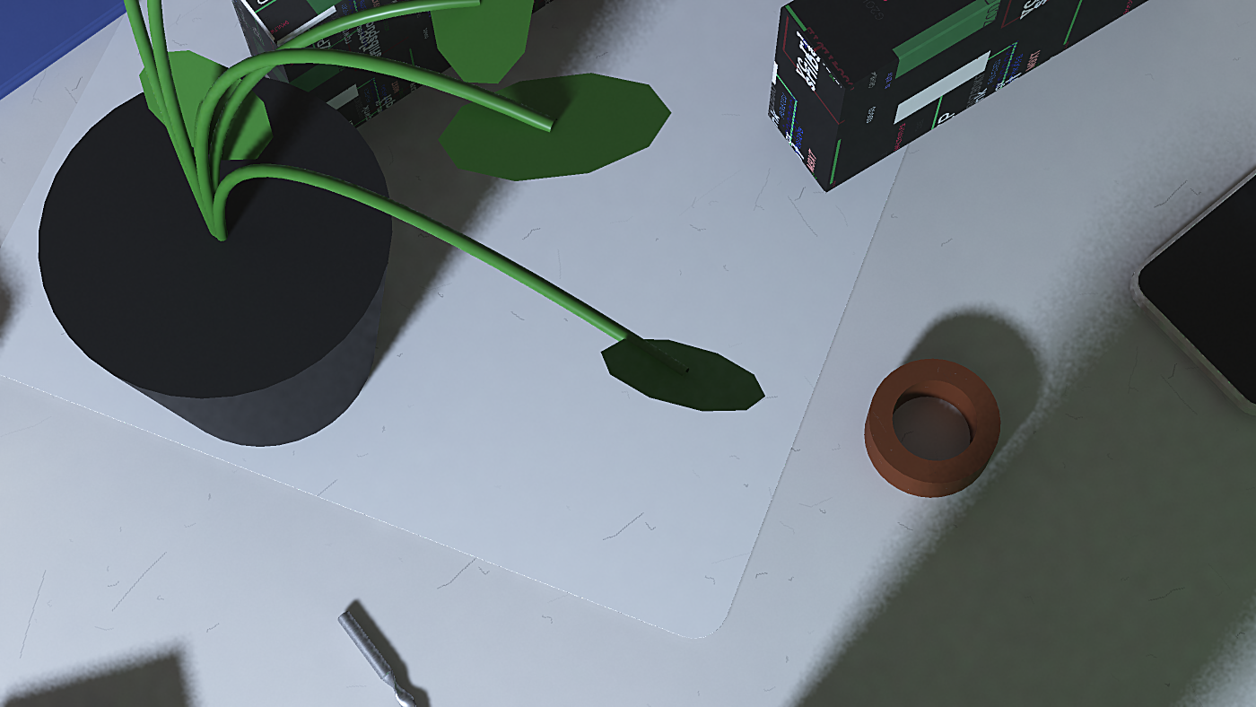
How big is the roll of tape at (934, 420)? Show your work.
Physical span ≈ 5.3 cm
Endpoints: (900, 489), (962, 366)
Apparent span = √((962 − 900)² + (489 − 366)²) = 138 px
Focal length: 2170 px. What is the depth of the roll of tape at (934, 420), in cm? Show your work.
Depth = focal length × physical span / apparent span = 2170 × 5.3 / 138 = 83.3 cm
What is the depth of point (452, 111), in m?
0.886
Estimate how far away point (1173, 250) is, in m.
0.855
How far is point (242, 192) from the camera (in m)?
0.754
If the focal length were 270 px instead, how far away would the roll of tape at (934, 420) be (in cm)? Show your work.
Depth = focal length × physical span / apparent span = 270 × 5.3 / 138 = 10.4 cm
